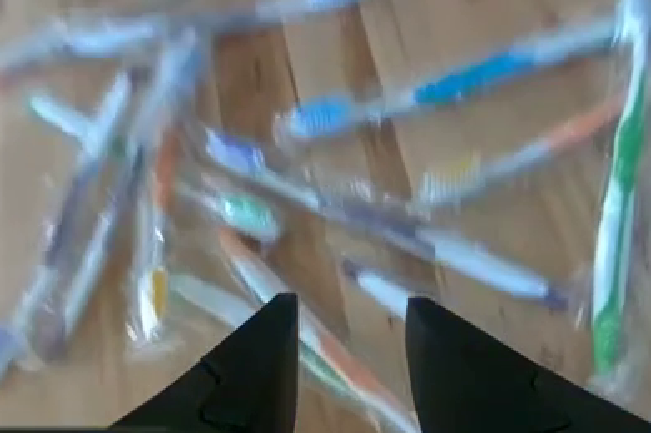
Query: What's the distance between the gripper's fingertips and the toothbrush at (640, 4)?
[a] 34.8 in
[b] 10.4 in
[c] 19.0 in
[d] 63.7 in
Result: [b] 10.4 in
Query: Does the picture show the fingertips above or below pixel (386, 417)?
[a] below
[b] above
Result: [b] above
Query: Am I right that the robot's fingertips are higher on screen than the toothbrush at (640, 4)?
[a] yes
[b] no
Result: [b] no
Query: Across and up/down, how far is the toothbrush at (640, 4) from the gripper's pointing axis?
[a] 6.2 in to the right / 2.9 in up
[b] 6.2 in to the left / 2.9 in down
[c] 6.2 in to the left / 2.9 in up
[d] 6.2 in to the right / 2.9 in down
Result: [a] 6.2 in to the right / 2.9 in up
